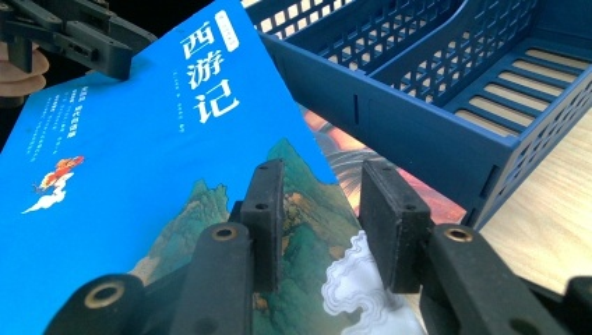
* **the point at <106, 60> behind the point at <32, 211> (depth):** 4 cm.
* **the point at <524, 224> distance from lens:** 19 cm.
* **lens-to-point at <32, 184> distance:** 17 cm.
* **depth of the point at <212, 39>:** 19 cm.
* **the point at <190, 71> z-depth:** 19 cm.
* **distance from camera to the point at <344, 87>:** 18 cm.
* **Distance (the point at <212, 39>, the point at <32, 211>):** 14 cm.
